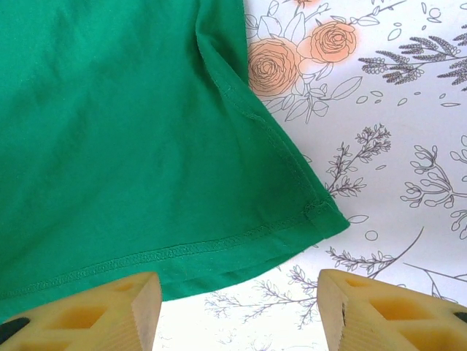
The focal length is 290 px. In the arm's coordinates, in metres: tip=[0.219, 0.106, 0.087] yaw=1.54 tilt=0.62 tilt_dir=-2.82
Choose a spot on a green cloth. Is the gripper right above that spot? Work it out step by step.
Green cloth: at (144, 160)
Going straight down, the gripper lands at: (268, 253)
Offset right in the picture: about -0.078 m
Offset up in the picture: about 0.058 m
Picture right, in the arm's axes = (cos(yaw), sin(yaw)) = (cos(1.54), sin(1.54)) = (0.031, 1.000)
Picture up, in the arm's axes = (-sin(yaw), cos(yaw)) = (-1.000, 0.031)
Move = offset right * picture right + offset up * picture up = -0.078 * (0.031, 1.000) + 0.058 * (-1.000, 0.031) = (-0.060, -0.076) m
Goal = tip + move = (0.219, 0.106) + (-0.060, -0.076) = (0.159, 0.030) m
Length of the move = sqrt((-0.060)^2 + (-0.076)^2) = 0.097 m
Lined up (within 0.02 m)? 0.097 >= 0.02, so no
